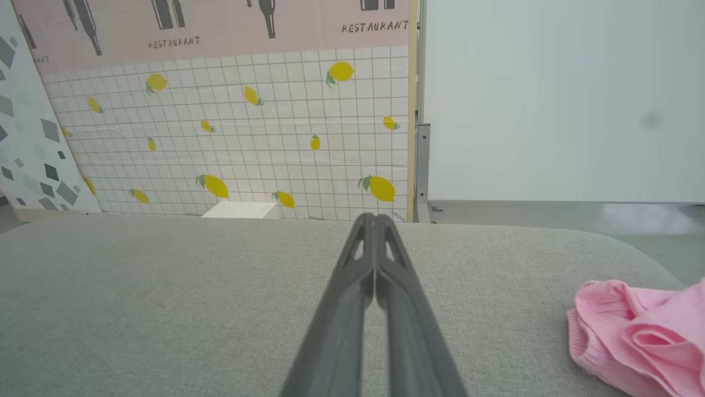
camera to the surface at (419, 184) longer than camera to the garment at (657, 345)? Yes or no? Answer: yes
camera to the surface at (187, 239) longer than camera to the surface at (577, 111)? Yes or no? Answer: no
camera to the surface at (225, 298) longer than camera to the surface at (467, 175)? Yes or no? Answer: no
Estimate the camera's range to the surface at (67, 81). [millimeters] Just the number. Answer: 989
